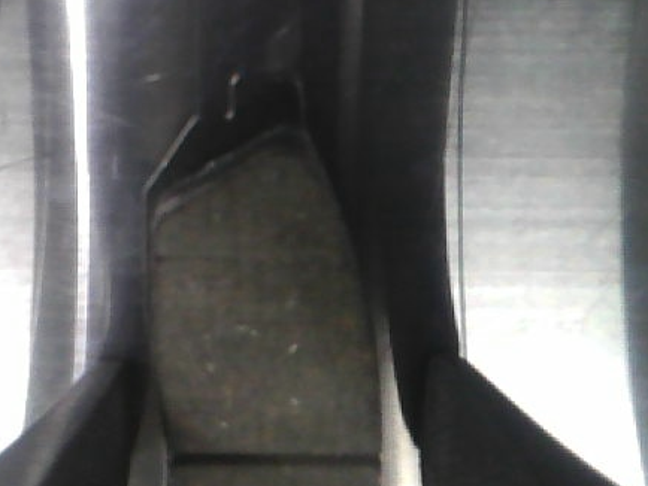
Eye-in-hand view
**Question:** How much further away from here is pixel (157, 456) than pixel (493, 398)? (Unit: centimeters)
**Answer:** 2.1 centimeters.

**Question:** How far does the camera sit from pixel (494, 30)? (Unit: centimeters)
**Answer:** 11.6 centimeters.

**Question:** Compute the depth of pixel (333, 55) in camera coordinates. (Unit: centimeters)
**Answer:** 11.4 centimeters.

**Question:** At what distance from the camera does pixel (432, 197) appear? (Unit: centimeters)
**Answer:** 12.3 centimeters.

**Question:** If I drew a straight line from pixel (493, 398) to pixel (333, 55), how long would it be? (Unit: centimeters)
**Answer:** 5.6 centimeters.

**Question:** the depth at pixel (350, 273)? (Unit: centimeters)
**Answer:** 11.1 centimeters.

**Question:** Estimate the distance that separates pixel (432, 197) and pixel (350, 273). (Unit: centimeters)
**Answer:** 2.2 centimeters.

